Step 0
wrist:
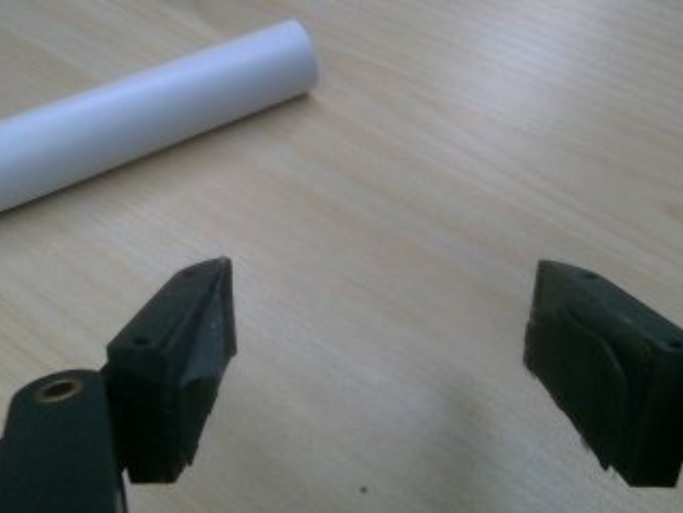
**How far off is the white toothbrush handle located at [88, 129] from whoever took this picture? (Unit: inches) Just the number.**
5.8

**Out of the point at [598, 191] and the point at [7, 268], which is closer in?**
point at [7, 268]

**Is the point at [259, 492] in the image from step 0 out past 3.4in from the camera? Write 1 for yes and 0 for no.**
1

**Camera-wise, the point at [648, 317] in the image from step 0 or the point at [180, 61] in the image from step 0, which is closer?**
point at [648, 317] in the image from step 0

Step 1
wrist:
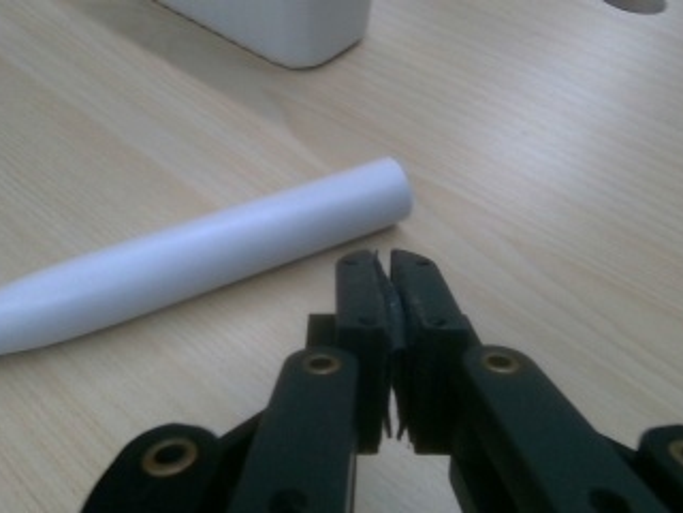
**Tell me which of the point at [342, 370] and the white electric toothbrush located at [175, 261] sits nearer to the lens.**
point at [342, 370]

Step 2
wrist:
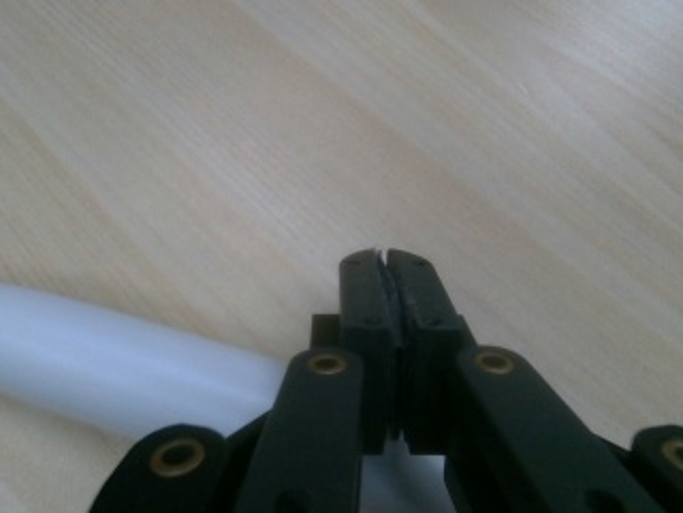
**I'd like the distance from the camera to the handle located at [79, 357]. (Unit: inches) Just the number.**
3.8

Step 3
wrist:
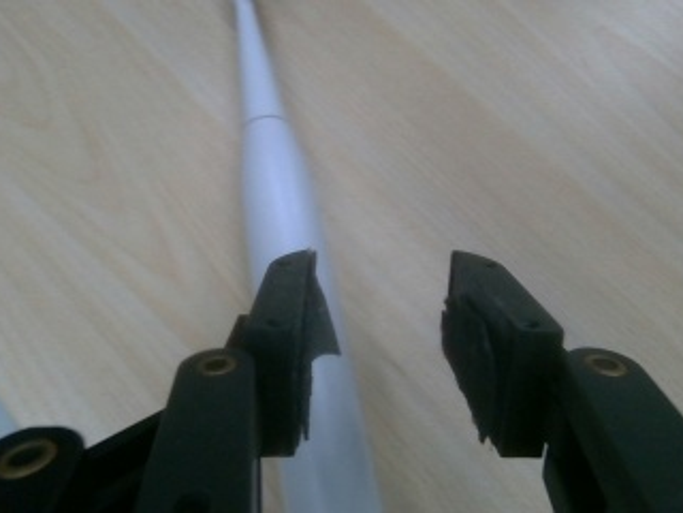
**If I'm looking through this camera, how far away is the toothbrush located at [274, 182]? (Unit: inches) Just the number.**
6.1

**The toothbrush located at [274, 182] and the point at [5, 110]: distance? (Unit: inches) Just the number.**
4.2

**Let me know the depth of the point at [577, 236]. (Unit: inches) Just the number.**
6.6

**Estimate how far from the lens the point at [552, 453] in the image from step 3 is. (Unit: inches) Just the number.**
2.8

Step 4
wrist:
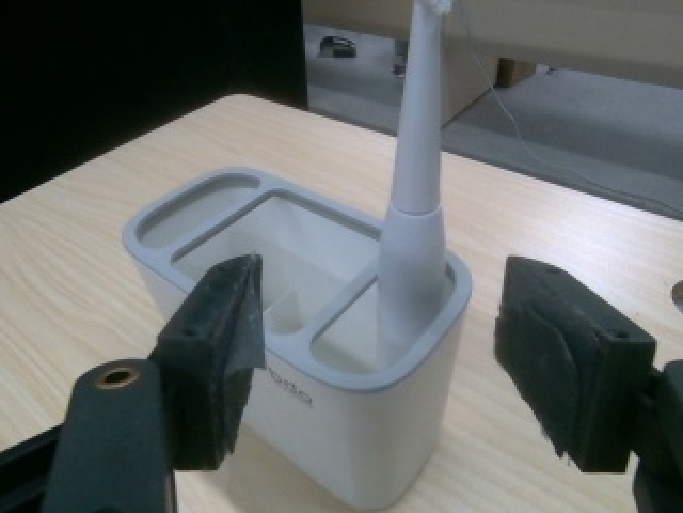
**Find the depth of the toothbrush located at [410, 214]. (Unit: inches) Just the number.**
5.6

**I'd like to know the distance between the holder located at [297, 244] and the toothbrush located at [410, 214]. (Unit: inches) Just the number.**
4.5

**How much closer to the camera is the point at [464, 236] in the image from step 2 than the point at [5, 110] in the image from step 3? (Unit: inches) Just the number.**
1.2

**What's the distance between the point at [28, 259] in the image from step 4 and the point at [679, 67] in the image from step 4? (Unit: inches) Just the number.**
64.8

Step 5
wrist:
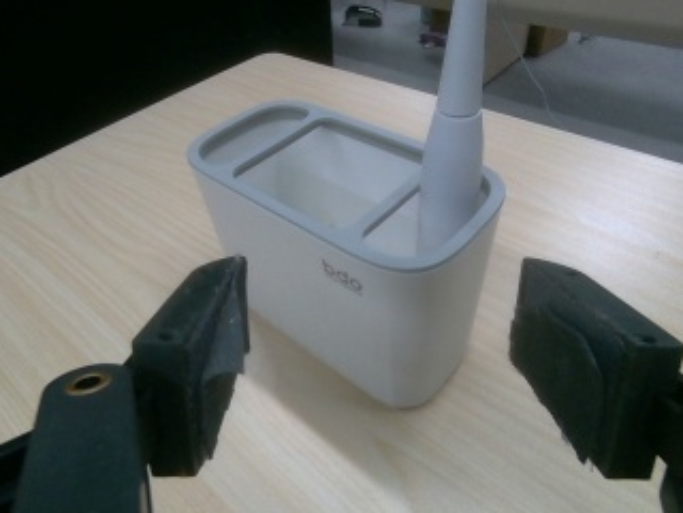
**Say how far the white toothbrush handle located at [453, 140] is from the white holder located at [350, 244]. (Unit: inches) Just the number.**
2.1

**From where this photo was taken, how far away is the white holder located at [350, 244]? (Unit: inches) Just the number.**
6.8

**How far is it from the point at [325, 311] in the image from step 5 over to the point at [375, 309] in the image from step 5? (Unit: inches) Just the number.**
1.5

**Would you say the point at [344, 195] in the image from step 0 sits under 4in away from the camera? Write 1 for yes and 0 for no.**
0

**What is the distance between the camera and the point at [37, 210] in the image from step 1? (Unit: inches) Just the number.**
7.2

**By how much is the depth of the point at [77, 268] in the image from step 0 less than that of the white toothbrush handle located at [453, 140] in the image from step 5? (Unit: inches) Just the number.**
0.9

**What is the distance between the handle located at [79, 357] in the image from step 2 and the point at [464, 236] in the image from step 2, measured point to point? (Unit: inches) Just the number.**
4.1

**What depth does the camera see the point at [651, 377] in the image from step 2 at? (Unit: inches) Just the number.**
5.0

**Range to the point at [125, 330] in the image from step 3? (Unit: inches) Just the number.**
5.9

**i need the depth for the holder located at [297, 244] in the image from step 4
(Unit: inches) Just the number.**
9.8

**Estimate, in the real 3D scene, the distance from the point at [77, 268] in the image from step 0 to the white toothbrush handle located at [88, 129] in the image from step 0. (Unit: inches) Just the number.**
1.7

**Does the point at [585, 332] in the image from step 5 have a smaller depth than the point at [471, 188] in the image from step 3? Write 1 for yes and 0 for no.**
1

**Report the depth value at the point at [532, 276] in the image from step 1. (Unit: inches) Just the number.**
7.1

